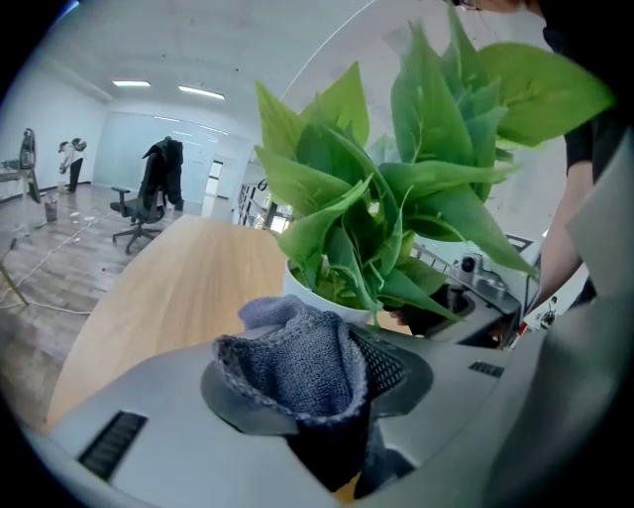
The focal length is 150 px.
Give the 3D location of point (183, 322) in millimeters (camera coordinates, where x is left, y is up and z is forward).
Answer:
(151, -80, 129)

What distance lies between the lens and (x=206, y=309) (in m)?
0.164

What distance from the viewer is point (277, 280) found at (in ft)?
1.010

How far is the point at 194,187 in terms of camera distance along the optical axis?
3.570 metres

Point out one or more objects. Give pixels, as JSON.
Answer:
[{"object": "pot", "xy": [317, 299]}, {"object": "grey-blue cloth", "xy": [296, 362]}]

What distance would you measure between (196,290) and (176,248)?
0.150 metres

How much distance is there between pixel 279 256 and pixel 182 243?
25.7cm

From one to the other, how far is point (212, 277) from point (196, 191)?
525.0 cm

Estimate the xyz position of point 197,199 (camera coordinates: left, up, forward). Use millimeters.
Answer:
(3664, 1666, 3791)

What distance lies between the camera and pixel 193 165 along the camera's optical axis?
10.871 ft

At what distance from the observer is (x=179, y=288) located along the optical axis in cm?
16.9

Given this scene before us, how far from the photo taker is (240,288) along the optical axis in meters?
0.234

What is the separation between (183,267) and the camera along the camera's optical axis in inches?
8.34

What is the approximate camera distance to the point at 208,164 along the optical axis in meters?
3.594
